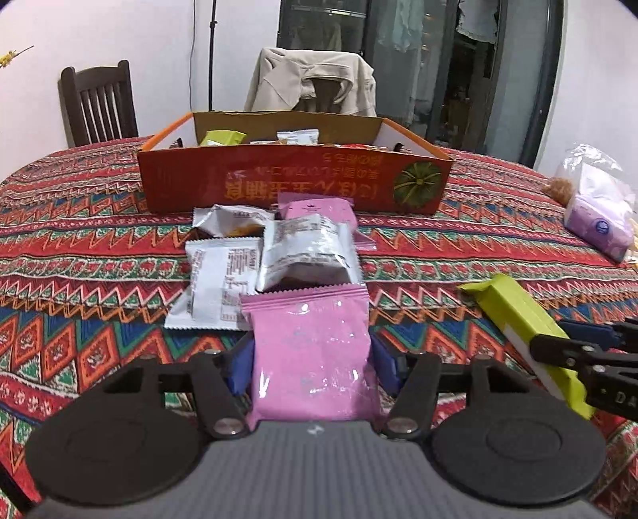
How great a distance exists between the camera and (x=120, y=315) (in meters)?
0.168

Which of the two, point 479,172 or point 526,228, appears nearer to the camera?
point 526,228

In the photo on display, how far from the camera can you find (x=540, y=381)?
149mm

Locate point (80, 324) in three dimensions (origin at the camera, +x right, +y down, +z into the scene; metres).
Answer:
(-0.163, 0.040, 0.155)

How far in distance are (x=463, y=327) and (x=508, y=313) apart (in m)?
0.036

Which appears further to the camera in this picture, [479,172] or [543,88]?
[543,88]

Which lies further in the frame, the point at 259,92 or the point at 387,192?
the point at 259,92

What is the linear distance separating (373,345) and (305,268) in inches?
3.02

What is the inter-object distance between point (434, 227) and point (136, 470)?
12.43 inches

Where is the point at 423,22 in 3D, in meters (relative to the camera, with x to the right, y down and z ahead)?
(0.875, -1.983, 1.700)

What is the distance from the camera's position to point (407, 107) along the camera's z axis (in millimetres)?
2158

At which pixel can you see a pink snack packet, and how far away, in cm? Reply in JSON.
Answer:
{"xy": [311, 331], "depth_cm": 13.9}

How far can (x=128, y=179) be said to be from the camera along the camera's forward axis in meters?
0.346

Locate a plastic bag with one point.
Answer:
[590,172]

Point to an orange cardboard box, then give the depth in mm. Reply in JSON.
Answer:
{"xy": [279, 180], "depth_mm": 274}

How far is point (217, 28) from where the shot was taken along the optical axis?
47.67 inches

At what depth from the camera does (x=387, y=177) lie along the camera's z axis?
28.6cm

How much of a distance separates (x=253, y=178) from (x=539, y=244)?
0.353 meters

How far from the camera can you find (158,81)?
3.445ft

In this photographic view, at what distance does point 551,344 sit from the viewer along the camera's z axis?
134 millimetres
